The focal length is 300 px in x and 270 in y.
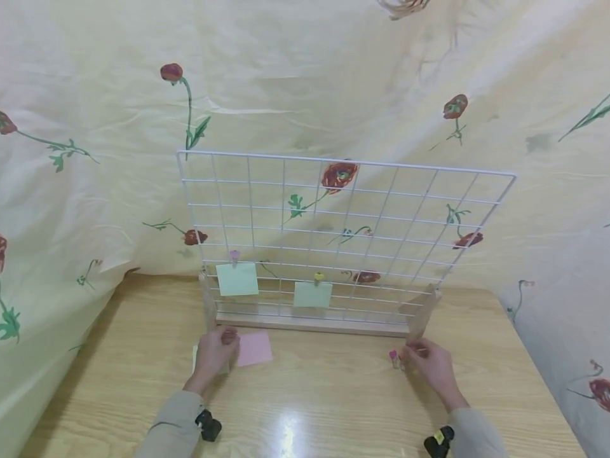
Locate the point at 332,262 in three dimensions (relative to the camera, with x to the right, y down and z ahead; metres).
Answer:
(0.068, 0.093, 0.760)

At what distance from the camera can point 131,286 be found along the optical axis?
76.8 cm

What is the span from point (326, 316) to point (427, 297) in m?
0.228

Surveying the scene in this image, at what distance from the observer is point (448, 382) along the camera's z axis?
1.741 feet

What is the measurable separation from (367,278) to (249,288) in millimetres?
331

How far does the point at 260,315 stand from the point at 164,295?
10.38 inches

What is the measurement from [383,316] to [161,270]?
0.581 metres

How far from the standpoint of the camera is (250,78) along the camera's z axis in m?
0.386

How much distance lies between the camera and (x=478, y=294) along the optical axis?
2.655 ft

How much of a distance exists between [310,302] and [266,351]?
6.59 inches

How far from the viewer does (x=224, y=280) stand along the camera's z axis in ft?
1.913

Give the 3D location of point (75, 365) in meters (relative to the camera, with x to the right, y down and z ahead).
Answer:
(-0.488, 0.321, 0.613)

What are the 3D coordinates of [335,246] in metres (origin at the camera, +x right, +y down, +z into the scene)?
(0.066, 0.043, 0.669)

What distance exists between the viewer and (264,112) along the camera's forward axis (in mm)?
426

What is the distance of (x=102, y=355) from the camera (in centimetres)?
62.9

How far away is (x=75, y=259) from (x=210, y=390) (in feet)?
1.266

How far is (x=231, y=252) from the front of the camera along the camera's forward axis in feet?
1.862

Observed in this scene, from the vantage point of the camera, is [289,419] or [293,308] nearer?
[289,419]

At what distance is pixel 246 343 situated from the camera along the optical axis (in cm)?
67.4
